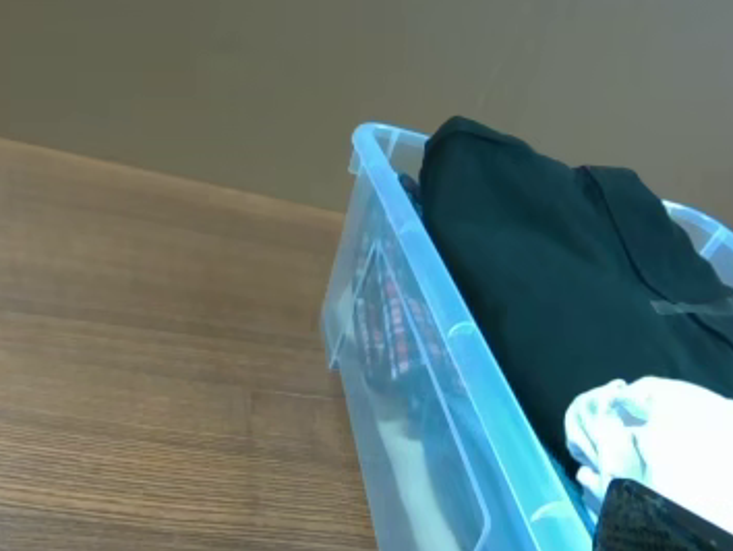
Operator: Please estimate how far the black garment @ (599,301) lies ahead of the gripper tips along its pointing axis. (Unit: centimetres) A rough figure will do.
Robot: 22 centimetres
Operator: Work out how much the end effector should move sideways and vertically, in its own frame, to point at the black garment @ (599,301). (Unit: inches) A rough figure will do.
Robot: Right: 6 inches, then down: 3 inches
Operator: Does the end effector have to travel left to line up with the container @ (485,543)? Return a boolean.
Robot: False
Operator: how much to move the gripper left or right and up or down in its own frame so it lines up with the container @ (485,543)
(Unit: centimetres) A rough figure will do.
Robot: Right: 7 centimetres, then down: 10 centimetres
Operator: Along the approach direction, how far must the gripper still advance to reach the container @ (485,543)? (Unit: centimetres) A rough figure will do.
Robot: 8 centimetres
